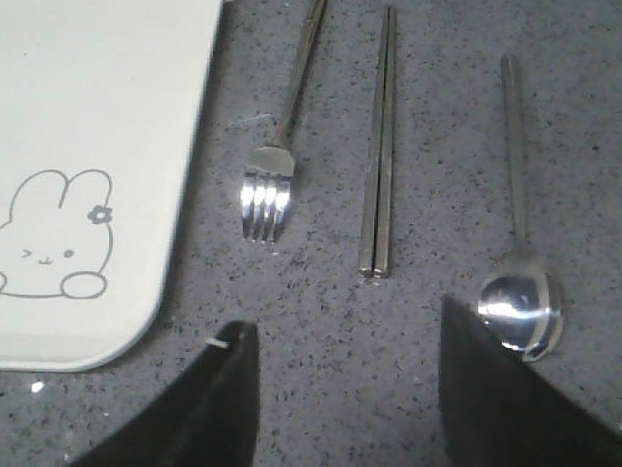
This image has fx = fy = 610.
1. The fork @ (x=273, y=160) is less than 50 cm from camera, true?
Yes.
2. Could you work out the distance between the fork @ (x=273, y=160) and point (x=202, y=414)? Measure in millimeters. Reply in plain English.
Between the fork @ (x=273, y=160) and point (x=202, y=414), the distance is 246 mm.
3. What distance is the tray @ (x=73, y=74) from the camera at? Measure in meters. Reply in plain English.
In camera coordinates, the tray @ (x=73, y=74) has a depth of 0.355 m.
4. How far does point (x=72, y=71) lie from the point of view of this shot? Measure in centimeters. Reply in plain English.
Looking through the camera, point (x=72, y=71) is about 35.6 cm away.
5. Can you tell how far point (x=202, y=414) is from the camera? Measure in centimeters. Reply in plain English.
Point (x=202, y=414) sits 8.2 cm from the camera.
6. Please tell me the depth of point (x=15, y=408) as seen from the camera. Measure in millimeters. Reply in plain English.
Point (x=15, y=408) lies at roughly 263 mm from the camera.
